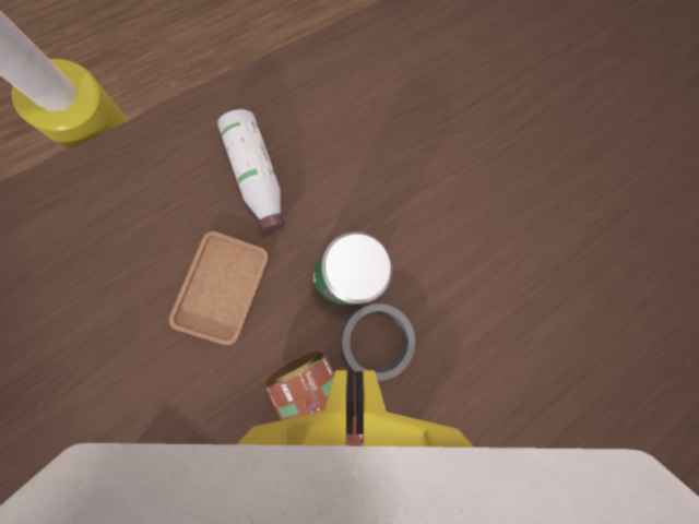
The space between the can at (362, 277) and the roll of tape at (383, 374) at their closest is 1.1 cm.
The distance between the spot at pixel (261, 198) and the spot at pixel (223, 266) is 9.8 cm.
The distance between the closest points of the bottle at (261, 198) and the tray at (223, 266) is 1.9 cm.
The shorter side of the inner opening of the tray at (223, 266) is 7.1 cm.
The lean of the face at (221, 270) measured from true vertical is 90 degrees.
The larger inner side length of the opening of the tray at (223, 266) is 11.4 cm.
